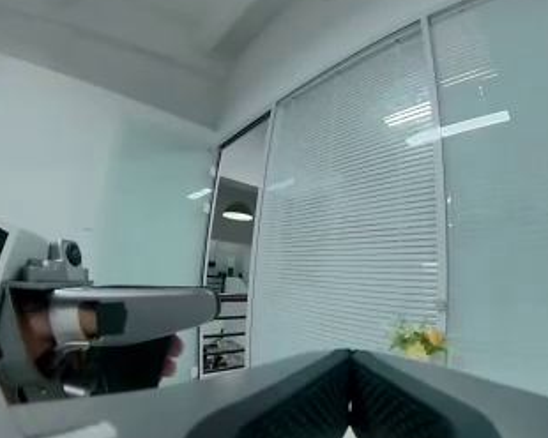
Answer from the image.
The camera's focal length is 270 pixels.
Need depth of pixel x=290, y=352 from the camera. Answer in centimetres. 119.0cm
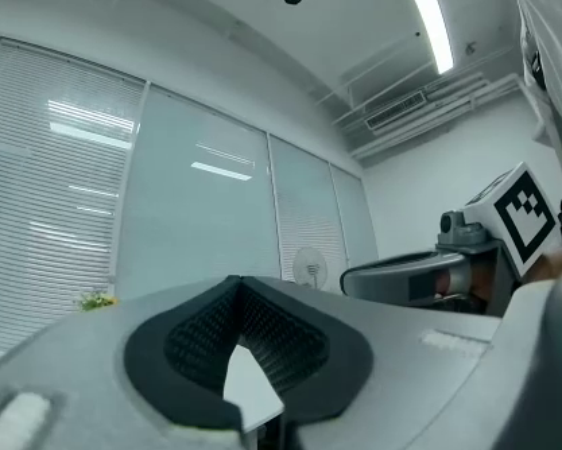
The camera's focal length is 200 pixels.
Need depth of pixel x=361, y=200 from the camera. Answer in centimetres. 308.8cm
